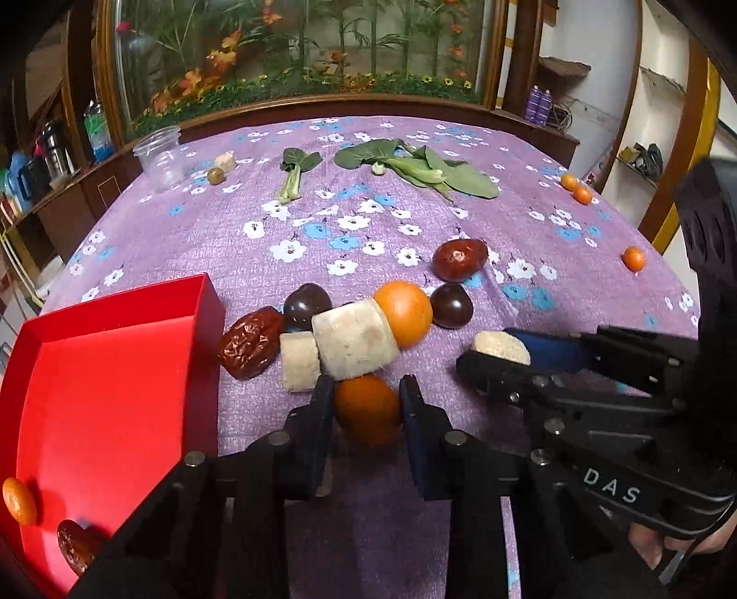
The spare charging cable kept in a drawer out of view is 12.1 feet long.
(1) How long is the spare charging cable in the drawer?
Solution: The spare charging cable is 12.1 feet long.
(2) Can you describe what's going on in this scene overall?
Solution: A black two-jawed gripper is reaching over a table covered with a purple floral cloth and has a round orange fruit between its jaws. Around it are dates, dark round fruits, pale cut chunks and leafy greens, with an open box to the left. Behind the table is a decorated panel with bamboo and flowers, and another black gripper is visible on the right.
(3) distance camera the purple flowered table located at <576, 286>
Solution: 0.204 m
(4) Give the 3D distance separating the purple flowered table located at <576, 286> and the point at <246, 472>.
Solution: 0.270 m
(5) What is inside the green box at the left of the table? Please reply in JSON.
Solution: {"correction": "the box is red, not green", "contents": ["a small orange fruit", "a dark reddish-brown date"]}
